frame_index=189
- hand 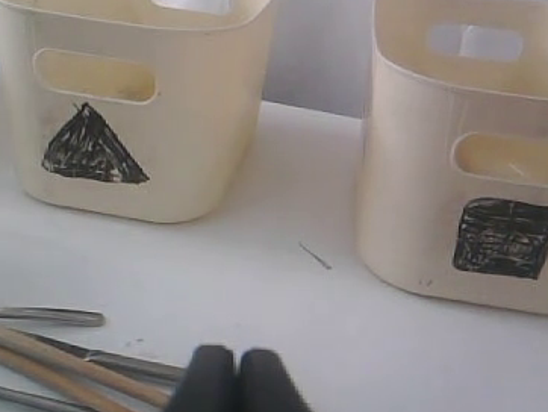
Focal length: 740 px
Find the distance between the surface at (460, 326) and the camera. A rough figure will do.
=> ~46 cm.
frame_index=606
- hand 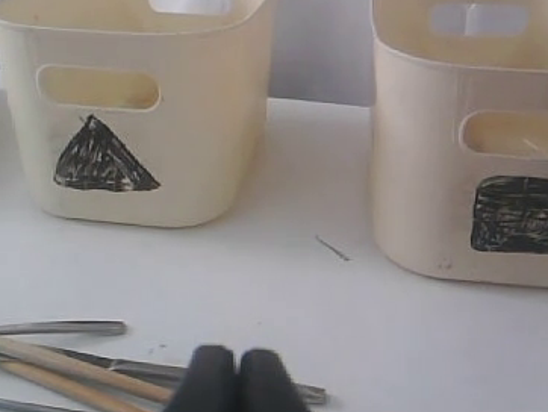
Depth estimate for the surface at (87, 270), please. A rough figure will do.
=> ~48 cm.
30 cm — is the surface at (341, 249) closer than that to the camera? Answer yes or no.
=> No.
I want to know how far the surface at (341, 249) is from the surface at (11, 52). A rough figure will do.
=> ~25 cm.
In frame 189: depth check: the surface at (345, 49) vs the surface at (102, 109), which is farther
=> The surface at (345, 49).
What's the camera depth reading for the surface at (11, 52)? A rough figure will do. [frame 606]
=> ~46 cm.
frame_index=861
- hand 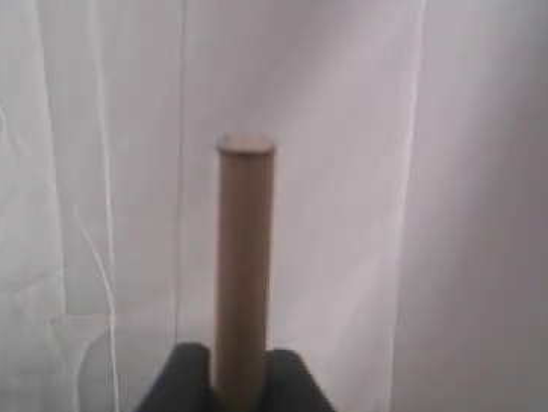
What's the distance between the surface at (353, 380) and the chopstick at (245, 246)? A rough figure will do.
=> ~42 cm.
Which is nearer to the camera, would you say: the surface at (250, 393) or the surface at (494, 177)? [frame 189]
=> The surface at (250, 393).
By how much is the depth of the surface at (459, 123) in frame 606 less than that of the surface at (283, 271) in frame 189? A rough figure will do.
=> 9 cm.
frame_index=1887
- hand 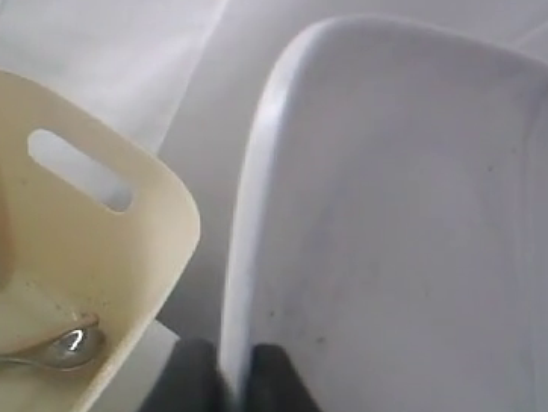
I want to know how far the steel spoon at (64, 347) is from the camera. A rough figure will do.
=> ~48 cm.
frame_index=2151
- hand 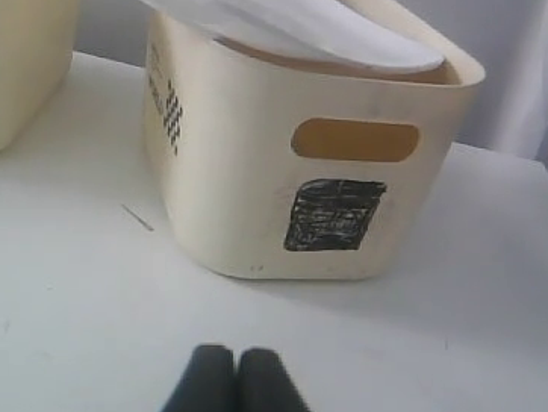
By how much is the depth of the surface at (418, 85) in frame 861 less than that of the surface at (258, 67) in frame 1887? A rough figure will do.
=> 7 cm.
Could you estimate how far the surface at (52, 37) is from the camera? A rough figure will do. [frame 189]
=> ~44 cm.
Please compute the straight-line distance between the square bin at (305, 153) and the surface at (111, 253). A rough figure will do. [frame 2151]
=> ~14 cm.
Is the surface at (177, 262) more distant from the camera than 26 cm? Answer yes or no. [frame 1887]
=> Yes.
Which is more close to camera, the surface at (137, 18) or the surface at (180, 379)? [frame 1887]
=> The surface at (180, 379).
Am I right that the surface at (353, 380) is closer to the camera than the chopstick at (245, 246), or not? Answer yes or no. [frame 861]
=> No.
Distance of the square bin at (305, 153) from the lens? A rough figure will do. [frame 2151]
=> ~41 cm.
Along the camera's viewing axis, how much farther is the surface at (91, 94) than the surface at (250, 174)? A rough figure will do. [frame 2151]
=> ~25 cm.
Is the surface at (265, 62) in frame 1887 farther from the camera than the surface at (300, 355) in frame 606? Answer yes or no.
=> Yes.
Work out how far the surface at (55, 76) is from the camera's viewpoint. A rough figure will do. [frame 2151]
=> ~61 cm.
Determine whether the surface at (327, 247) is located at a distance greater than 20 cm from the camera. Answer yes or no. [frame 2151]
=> Yes.
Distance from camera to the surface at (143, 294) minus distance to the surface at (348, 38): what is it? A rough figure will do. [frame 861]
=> ~13 cm.
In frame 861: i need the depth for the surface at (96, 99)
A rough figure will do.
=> ~51 cm.
